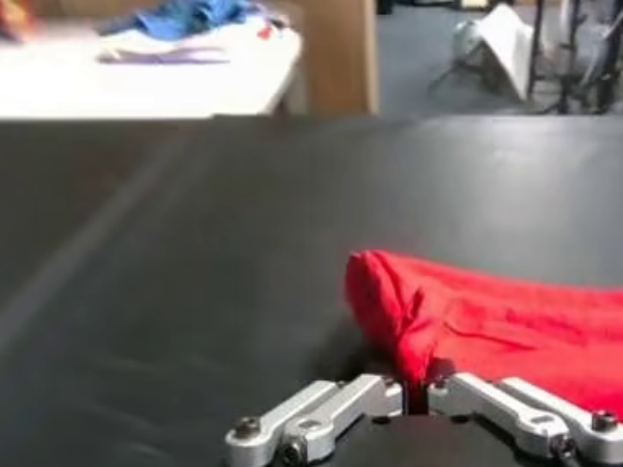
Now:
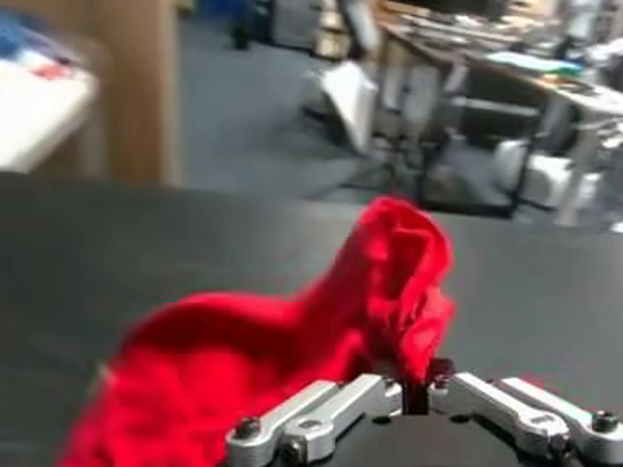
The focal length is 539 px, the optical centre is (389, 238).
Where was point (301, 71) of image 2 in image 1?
[448, 25]
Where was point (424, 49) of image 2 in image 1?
out of view
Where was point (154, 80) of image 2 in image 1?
[355, 30]
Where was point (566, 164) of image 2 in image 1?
out of view
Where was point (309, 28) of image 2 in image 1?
out of view
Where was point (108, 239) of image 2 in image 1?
[383, 163]
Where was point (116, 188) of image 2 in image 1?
[368, 121]
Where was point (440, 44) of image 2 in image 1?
out of view
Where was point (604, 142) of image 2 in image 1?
out of view
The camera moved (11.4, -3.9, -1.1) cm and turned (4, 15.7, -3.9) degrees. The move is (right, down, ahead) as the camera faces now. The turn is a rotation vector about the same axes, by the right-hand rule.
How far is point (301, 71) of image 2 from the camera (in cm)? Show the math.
Same point in image 1: (448, 25)
Lens distortion: small
Without the rotation = (448, 25) rotated by (-4, -15.7, 3.9) degrees = (313, 66)
Parallax in x = 313 - 301 = 12 px
Pixels from centre = 313 - 389 = -76 px
Depth = (focal length × move right - pixels from centre × move ahead) / parallax = (539 × 11.4 - (-76) × (-1.1)) / 12 = (6144.6 - 83.6) / 12 = 6061 / 12 = 505.1 cm
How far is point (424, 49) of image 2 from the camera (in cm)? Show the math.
Same point in image 1: out of view, so can't triangulate
Depth ≈ 232.4 cm
